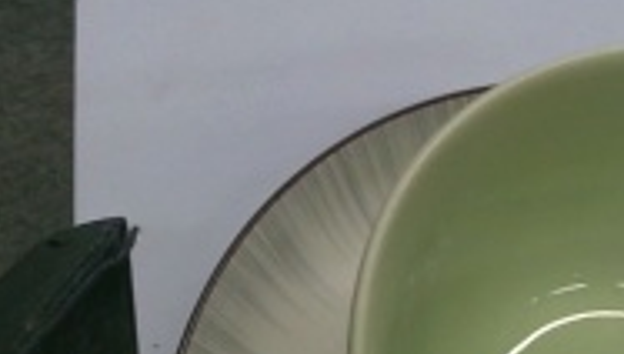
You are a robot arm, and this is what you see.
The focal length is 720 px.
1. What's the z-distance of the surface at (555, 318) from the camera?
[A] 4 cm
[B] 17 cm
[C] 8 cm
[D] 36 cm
B
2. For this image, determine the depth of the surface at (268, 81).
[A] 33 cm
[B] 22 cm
B
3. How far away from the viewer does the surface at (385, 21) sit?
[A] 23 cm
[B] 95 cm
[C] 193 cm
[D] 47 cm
A
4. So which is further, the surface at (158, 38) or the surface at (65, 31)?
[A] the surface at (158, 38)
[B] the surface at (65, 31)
B
